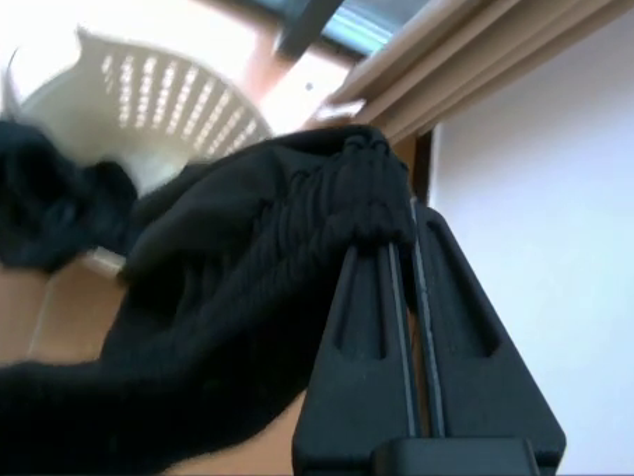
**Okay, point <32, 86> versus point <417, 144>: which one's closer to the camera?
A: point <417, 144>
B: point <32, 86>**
B

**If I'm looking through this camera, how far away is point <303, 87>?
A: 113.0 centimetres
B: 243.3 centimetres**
A

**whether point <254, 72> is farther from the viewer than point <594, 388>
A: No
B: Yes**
B

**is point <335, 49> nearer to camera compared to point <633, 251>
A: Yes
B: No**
B

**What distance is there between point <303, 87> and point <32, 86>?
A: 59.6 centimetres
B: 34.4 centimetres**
A

